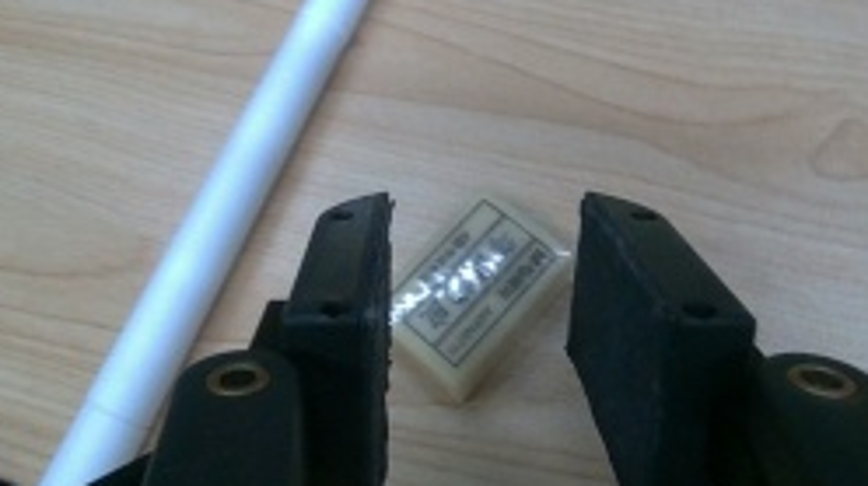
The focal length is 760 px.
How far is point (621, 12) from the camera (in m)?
0.169
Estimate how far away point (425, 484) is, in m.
0.132
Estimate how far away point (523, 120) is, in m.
0.161
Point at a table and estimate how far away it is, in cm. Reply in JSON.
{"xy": [806, 19], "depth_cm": 16.2}
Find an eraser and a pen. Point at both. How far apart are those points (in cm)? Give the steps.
Eraser: at (481, 295), depth ≈ 13.3 cm
Pen: at (246, 176), depth ≈ 15.3 cm
Difference across the image ≈ 5.0 cm
Depth difference = 15.3 − 13.3 = 2.0 cm
Straight-line distance = √(difference across the image² + depth difference²) = √(5.0² + 2.0²) = 5.4 cm
